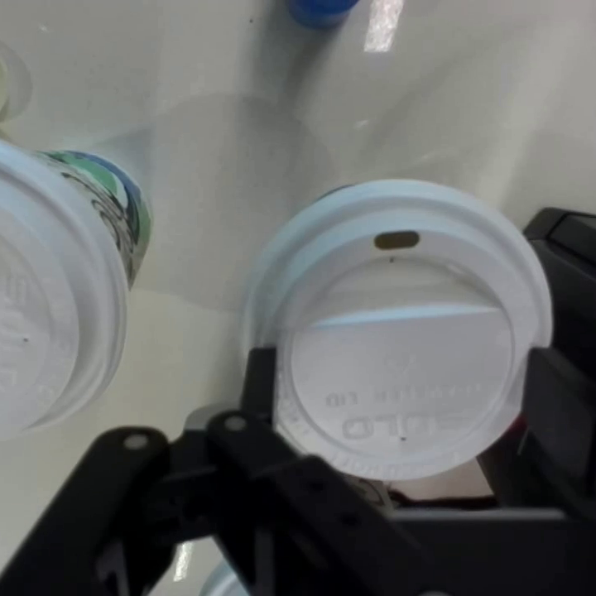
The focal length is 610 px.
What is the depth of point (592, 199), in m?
0.276
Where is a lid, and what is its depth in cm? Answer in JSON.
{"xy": [397, 303], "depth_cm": 15.9}
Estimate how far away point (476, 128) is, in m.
0.264
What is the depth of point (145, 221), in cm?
25.9
